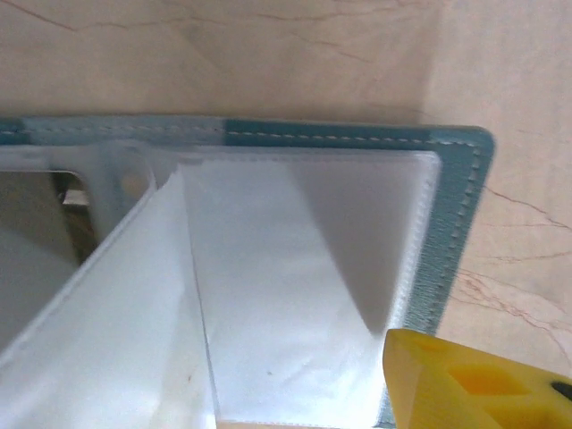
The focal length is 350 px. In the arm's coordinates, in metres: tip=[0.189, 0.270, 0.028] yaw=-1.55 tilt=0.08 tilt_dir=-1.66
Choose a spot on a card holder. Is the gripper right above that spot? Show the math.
Card holder: pixel (245, 290)
Going straight down, the gripper lands at: (283, 319)
Error right in the picture ≈ -0.011 m
Error up in the picture ≈ 0.011 m
Picture right, in the arm's axes = (cos(yaw), sin(yaw)) = (cos(-1.55), sin(-1.55)) = (0.021, -1.000)
Picture up, in the arm's axes = (-sin(yaw), cos(yaw)) = (1.000, 0.021)
Move = error right * picture right + error up * picture up = -0.011 * (0.021, -1.000) + 0.011 * (1.000, 0.021) = (0.011, 0.011) m
Goal = tip + move = (0.189, 0.270) + (0.011, 0.011) = (0.200, 0.281) m
Distance to move = sqrt(0.011^2 + 0.011^2) = 0.016 m
Lined up (within 0.02 m)? 0.016 < 0.02, so yes
